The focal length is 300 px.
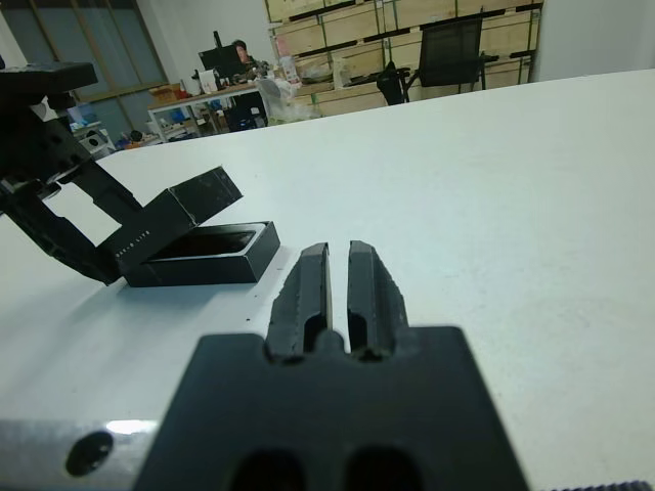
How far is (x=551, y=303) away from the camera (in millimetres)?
157

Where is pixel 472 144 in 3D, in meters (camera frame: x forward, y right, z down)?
(0.357, 0.158, -0.139)

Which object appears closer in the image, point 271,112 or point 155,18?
point 271,112

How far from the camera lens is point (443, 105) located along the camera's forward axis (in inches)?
21.42

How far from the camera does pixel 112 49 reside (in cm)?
395.3

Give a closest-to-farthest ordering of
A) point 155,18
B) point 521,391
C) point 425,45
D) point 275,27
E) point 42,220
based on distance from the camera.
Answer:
point 521,391
point 42,220
point 425,45
point 275,27
point 155,18

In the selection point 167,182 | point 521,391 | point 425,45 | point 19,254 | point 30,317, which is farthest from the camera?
point 425,45

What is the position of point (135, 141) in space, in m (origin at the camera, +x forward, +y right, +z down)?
(3.914, -2.624, -1.566)

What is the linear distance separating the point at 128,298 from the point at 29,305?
0.352 ft

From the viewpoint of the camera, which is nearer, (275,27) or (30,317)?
(30,317)

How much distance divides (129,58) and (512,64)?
4.818m

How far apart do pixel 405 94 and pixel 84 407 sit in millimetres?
2442

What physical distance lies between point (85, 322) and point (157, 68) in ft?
18.895

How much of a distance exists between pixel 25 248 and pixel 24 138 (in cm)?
27.6

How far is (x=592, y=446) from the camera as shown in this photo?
104mm

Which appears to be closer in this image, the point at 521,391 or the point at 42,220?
the point at 521,391

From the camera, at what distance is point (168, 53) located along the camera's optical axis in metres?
4.162

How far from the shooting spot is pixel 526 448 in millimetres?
108

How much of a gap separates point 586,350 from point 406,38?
2.728m

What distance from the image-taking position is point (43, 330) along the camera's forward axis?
0.221 metres

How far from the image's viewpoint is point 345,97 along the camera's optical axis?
249.2 cm

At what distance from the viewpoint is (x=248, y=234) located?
0.750 ft

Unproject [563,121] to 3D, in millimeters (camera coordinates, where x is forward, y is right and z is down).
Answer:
(366, 274, -172)
